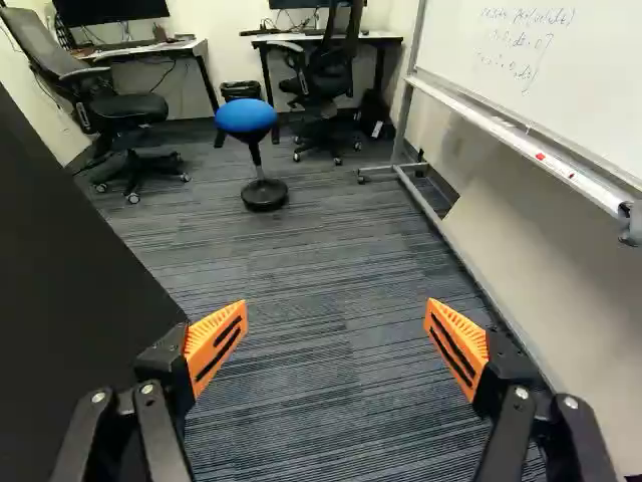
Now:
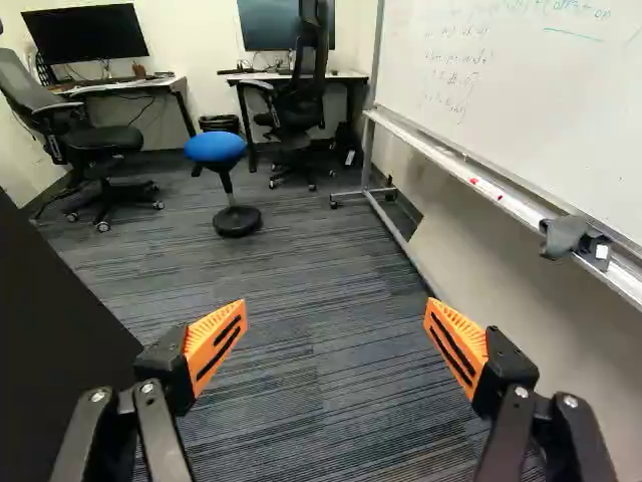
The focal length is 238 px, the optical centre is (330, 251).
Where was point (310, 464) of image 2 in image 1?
[350, 431]
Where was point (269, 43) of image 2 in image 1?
[295, 1]
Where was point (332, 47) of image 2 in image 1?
[365, 3]
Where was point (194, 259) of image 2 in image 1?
[224, 233]
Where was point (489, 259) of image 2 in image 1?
[537, 242]
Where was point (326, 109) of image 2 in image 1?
[354, 75]
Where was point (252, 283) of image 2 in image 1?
[282, 259]
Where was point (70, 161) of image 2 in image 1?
[98, 130]
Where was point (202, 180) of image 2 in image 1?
[224, 151]
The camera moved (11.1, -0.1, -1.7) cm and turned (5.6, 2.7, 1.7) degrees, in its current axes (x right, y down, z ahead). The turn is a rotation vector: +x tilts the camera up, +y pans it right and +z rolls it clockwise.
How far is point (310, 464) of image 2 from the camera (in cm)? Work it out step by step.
Same point in image 1: (350, 431)
Lens distortion: small
With the camera's turn undone = (350, 431) rotated by (-5.6, -2.7, -1.7) degrees = (346, 469)
Shift in x = 346 - 310 = 36 px
Pixels from centre = 346 - 330 = 16 px
Depth = (focal length × move right - pixels from centre × move ahead) / shift = (238 × 11.1 - 16 × (-1.7)) / 36 = (2641.8 - (-27.2)) / 36 = 2669 / 36 = 74.1 cm
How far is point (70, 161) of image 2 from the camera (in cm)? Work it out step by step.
Same point in image 1: (98, 130)
Lens distortion: too large to triangulate
Depth by eye ≈ 147.4 cm
